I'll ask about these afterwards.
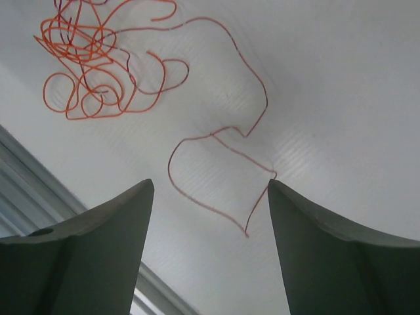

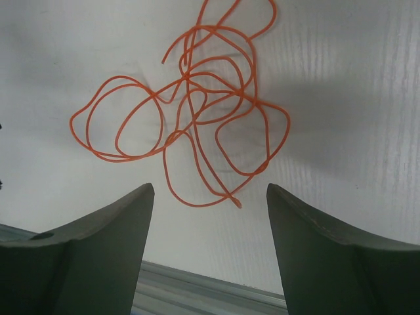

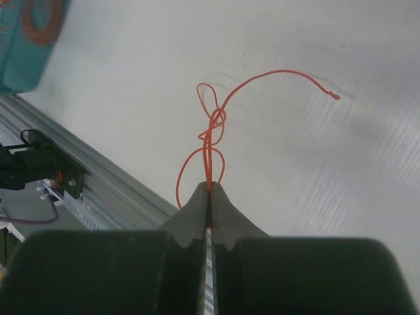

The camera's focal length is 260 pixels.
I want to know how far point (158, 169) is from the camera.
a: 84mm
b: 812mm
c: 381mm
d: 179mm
c: 381mm
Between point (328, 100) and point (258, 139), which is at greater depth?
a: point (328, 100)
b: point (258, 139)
b: point (258, 139)
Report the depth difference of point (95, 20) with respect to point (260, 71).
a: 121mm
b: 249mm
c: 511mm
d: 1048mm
a: 121mm
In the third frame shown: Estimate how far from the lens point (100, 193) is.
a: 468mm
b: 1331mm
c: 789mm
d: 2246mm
a: 468mm
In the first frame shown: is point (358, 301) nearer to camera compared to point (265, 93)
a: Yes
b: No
a: Yes
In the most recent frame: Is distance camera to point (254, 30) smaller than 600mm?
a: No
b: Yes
b: Yes
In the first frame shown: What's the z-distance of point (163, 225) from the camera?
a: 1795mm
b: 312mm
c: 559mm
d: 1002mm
b: 312mm
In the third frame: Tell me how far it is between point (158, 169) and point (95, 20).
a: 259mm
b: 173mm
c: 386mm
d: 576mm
a: 259mm
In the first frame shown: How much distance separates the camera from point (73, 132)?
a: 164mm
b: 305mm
b: 305mm
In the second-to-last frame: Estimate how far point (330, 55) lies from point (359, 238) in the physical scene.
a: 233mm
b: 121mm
b: 121mm
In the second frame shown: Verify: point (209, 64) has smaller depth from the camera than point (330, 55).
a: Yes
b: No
b: No
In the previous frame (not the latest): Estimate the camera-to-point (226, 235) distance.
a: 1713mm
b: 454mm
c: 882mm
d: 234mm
d: 234mm
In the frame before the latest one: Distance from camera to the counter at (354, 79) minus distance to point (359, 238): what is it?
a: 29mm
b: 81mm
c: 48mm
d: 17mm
b: 81mm
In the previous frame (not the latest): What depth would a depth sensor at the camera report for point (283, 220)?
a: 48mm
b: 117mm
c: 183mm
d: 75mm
b: 117mm
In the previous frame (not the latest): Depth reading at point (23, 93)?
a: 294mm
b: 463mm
a: 294mm
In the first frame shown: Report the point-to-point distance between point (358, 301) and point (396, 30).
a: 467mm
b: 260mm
b: 260mm
